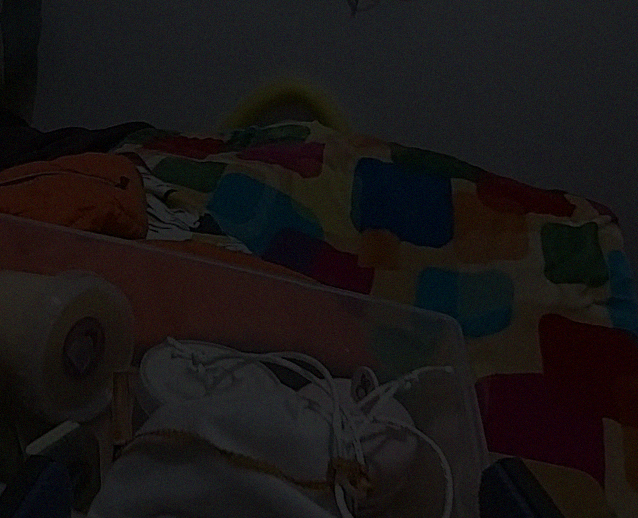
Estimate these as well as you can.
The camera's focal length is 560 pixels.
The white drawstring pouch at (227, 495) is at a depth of 0.15 meters.
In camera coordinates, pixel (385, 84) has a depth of 1.60 meters.
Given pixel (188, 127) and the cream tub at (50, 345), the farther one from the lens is pixel (188, 127).
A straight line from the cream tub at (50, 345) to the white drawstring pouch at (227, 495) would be 0.10 meters long.
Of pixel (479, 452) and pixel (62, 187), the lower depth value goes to pixel (479, 452).
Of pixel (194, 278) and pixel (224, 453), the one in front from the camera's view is pixel (224, 453).
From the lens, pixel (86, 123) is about 1.77 meters away.
